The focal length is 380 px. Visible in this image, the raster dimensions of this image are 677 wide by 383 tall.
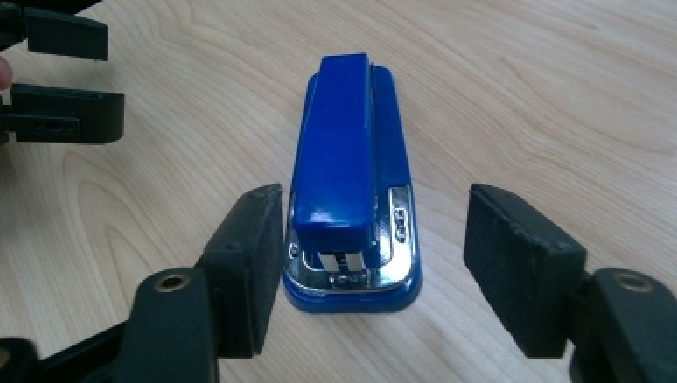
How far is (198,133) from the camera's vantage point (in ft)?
0.719

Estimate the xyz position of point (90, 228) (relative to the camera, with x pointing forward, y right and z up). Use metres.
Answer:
(0.194, -0.126, -0.019)

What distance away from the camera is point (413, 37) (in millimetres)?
239

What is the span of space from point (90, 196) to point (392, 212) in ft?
0.533

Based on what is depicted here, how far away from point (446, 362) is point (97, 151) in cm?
21.7

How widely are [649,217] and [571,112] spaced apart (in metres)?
0.064

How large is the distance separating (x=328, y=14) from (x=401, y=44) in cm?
6.1

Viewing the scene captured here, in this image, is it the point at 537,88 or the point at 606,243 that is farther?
the point at 537,88

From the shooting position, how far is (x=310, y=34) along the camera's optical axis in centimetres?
25.5

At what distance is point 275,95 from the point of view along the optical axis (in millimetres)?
227

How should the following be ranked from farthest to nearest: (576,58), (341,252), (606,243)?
1. (576,58)
2. (606,243)
3. (341,252)

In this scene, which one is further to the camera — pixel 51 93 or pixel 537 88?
pixel 537 88

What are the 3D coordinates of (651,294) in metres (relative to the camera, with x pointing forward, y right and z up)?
(0.062, 0.053, -0.017)

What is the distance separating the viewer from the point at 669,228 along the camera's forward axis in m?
0.155

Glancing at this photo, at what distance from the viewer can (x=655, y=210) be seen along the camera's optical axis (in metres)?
0.160

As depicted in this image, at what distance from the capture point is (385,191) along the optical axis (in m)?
0.163

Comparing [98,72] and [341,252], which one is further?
[98,72]

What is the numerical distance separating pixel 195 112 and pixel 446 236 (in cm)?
16.1

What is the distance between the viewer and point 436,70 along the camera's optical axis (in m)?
0.221

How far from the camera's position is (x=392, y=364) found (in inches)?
5.60

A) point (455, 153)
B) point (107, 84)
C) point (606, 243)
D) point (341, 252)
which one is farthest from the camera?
point (107, 84)

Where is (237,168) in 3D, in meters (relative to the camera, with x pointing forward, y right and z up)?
(0.202, -0.053, 0.012)

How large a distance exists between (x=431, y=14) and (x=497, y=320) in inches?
7.73
